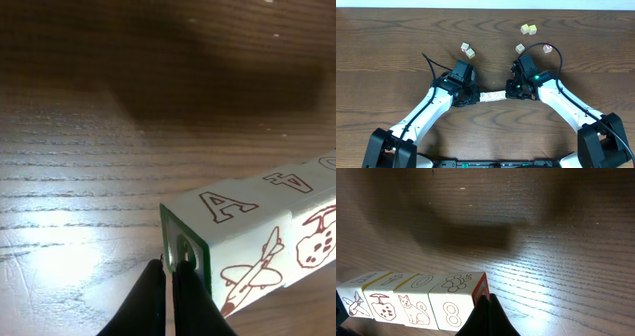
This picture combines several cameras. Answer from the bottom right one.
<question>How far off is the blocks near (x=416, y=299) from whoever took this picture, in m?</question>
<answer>0.098</answer>
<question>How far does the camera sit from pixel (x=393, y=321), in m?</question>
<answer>0.111</answer>
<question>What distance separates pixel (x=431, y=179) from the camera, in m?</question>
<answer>0.155</answer>
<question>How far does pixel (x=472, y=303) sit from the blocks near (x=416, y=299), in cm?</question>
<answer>3.8</answer>
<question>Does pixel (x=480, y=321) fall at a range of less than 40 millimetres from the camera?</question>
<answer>No.</answer>
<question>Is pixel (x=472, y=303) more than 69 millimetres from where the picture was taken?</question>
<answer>Yes.</answer>
